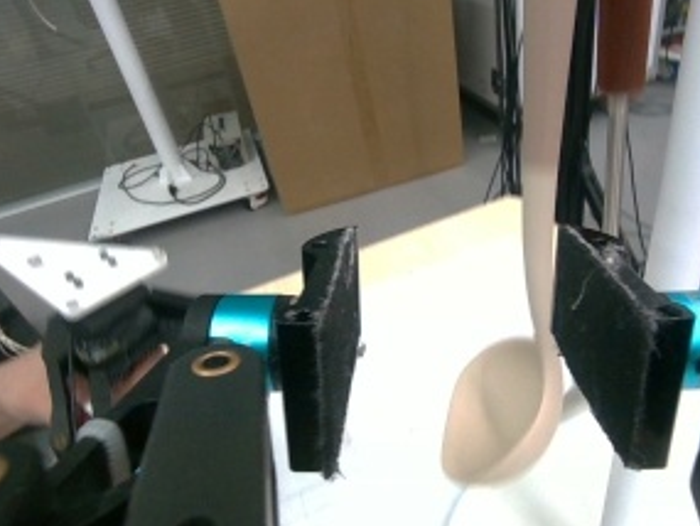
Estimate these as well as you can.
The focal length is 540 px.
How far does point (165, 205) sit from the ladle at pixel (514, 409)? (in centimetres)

200.9 cm.

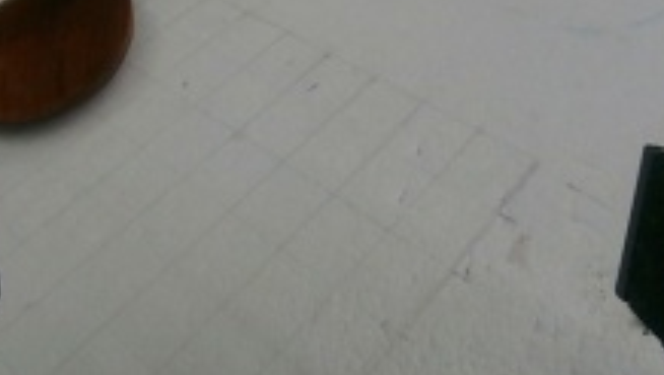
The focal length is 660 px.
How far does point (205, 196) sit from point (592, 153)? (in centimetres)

11.4 cm.

